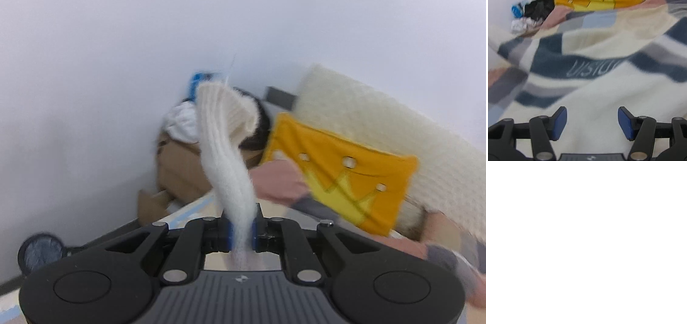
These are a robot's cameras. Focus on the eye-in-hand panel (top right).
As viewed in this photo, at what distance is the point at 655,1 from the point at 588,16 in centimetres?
34.6

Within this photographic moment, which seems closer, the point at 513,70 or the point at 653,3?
the point at 513,70

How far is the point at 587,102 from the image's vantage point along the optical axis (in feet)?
0.701

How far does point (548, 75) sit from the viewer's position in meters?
0.374

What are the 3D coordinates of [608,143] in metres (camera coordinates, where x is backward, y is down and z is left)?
(-0.162, 0.068, -0.022)

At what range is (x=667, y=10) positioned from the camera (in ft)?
1.840

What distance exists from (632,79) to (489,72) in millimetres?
660

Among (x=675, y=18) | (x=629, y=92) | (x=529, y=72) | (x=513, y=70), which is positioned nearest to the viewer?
(x=629, y=92)

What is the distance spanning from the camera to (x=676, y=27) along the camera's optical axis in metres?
0.275

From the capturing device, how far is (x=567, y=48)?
0.438 metres

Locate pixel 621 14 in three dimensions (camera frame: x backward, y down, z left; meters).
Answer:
(-0.685, -0.306, -0.157)

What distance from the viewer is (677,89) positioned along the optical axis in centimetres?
16.7

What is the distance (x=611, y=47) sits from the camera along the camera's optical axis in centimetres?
39.2

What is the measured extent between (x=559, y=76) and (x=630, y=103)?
0.668ft

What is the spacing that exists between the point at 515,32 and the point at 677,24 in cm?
123.6

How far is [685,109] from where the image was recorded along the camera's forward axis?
0.492ft

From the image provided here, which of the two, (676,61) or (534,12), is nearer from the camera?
(676,61)

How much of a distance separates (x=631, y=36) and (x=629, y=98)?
11.01 inches

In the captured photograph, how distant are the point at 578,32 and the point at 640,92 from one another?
0.313m

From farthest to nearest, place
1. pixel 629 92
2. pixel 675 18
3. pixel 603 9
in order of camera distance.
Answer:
pixel 603 9
pixel 675 18
pixel 629 92

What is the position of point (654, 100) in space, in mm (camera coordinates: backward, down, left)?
(-174, 24, -77)

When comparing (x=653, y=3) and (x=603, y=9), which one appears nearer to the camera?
(x=653, y=3)

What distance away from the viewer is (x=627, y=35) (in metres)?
0.431
